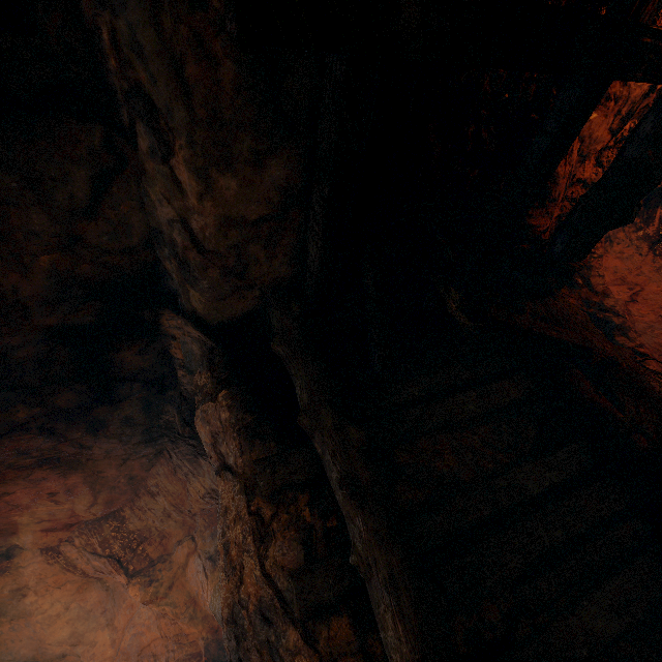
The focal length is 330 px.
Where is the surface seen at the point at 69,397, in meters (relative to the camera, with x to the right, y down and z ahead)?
(-3.14, 0.80, 3.98)

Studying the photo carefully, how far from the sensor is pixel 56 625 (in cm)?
705

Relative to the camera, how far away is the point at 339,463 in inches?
82.5

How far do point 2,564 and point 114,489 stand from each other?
10.5ft

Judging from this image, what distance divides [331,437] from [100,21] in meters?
2.74

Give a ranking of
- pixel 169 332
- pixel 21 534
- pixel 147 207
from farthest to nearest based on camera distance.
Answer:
pixel 21 534, pixel 169 332, pixel 147 207

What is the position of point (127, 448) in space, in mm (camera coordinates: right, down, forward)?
(-3317, 1916, 5402)

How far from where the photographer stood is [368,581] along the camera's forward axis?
1811 mm

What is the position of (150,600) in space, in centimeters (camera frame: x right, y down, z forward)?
(-359, 536, 658)

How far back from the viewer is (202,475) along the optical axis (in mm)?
5793

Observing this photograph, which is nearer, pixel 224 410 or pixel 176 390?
pixel 224 410

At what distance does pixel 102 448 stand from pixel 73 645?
5692 millimetres

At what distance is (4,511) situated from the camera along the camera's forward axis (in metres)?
5.46

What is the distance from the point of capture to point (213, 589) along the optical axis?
19.4 ft

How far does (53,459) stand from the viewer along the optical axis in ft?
16.1

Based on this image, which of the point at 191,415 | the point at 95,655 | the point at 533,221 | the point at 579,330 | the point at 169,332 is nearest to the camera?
the point at 579,330

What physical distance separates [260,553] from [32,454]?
4152 mm

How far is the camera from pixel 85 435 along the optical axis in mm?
4672

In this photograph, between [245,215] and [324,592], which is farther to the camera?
[245,215]

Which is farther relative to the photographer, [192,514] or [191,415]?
[192,514]

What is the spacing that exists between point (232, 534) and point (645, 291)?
19.7 feet

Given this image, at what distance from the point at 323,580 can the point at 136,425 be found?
4166 millimetres

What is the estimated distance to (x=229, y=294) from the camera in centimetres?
298
